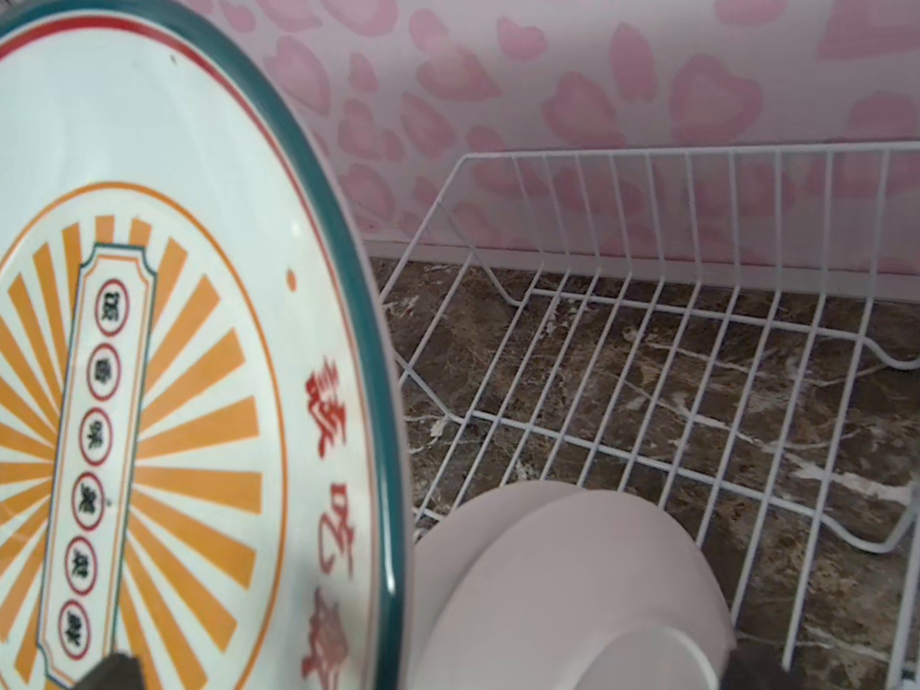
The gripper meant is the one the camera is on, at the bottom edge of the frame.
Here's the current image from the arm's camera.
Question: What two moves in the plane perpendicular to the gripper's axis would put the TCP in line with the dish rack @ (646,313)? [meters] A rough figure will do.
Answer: right by 0.16 m; down by 0.11 m

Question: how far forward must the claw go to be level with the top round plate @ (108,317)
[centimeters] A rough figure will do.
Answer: 7 cm

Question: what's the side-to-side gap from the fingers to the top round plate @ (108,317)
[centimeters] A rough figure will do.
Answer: left by 8 cm

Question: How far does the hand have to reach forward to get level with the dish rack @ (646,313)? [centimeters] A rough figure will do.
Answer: 36 cm

